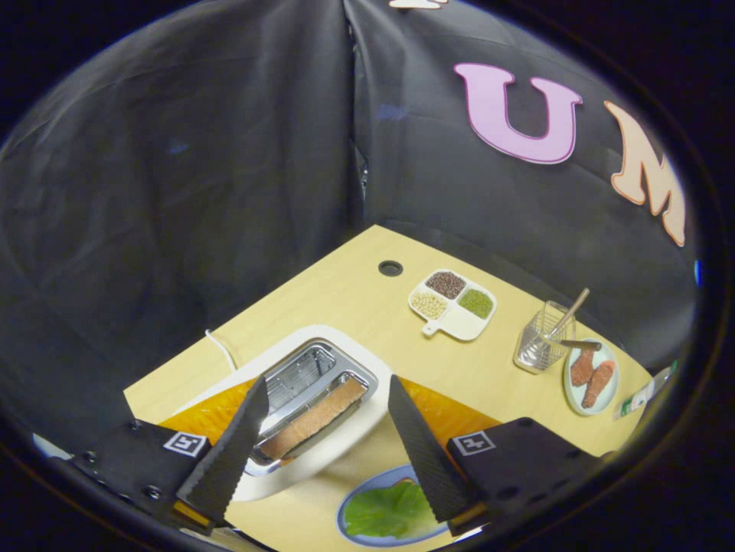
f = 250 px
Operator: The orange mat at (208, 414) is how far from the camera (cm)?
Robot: Somewhere near 7.9 centimeters.
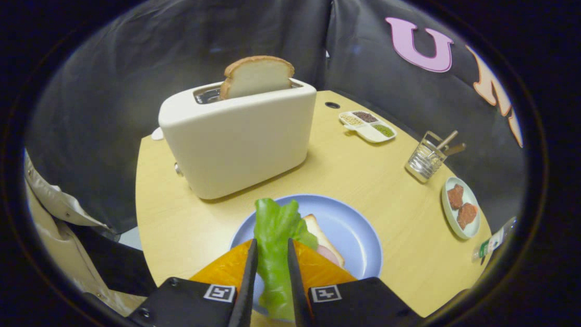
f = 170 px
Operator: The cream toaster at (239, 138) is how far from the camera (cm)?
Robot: Somewhere near 19.7 centimeters.
